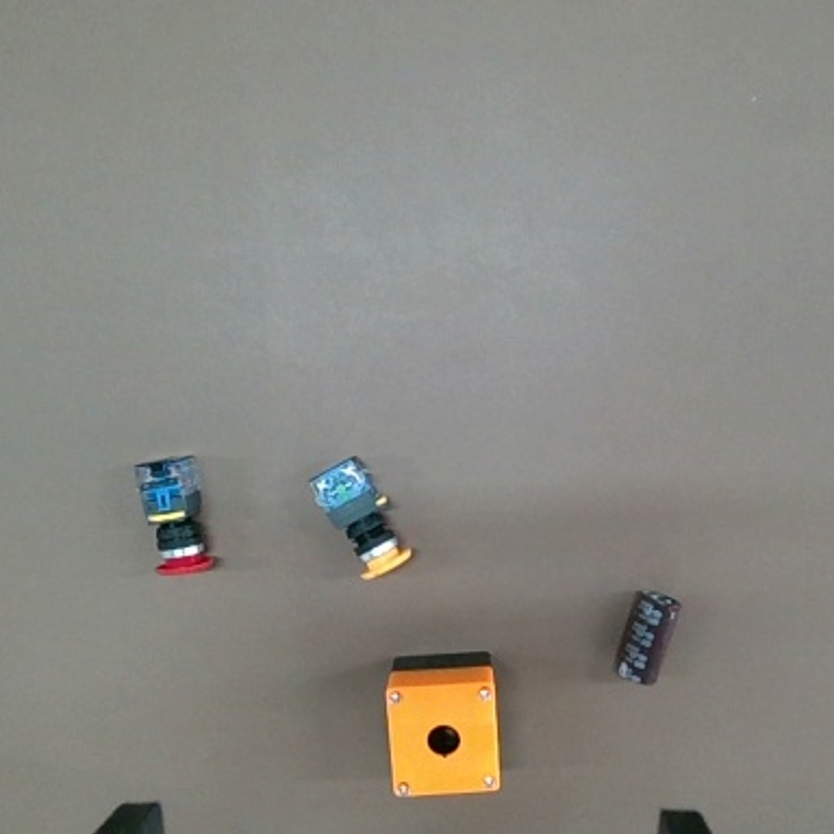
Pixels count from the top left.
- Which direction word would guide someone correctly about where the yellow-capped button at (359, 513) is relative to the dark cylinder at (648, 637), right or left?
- Left
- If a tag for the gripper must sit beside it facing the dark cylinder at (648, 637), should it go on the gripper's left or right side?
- Right
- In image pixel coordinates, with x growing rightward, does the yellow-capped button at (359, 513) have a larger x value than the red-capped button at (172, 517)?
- Yes
